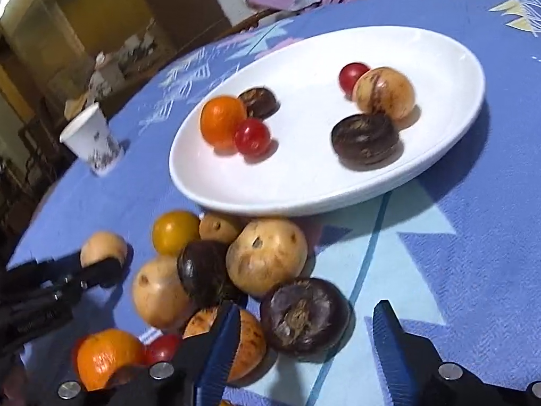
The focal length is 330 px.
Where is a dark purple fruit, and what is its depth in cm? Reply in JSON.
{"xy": [304, 313], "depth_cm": 14.2}
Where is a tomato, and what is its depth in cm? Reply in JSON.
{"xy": [221, 113], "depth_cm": 24.5}
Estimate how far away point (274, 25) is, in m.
0.523
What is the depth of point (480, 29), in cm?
29.5
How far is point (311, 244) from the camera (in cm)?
19.3
